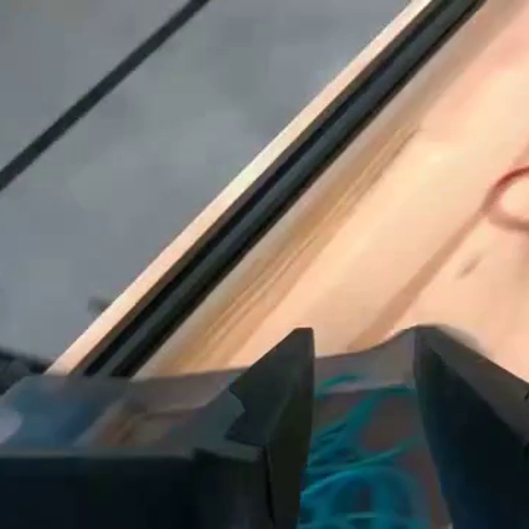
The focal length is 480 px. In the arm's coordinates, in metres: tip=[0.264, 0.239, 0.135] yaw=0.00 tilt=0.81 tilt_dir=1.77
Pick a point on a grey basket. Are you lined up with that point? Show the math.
Grey basket: pixel (353, 441)
Where the gripper would land if lowered vertically: (404, 426)
Gap right in the image ~ -0.025 m
Gap up in the image ~ -0.007 m
Image right, in the arm's axes = (cos(yaw), sin(yaw)) = (cos(0.00), sin(0.00)) = (1.000, 0.000)
Image up, in the arm's axes = (-sin(yaw), cos(yaw)) = (0.000, 1.000)
Move = gap right * image right + gap up * image up = -0.025 * (1.000, 0.000) + (-0.007) * (0.000, 1.000) = (-0.025, -0.007) m
Goal = tip + move = (0.264, 0.239) + (-0.025, -0.007) = (0.239, 0.232) m
Length of the move = sqrt((-0.025)**2 + (-0.007)**2) = 0.026 m
Lined up (within 0.02 m)? 0.026 >= 0.02, so no
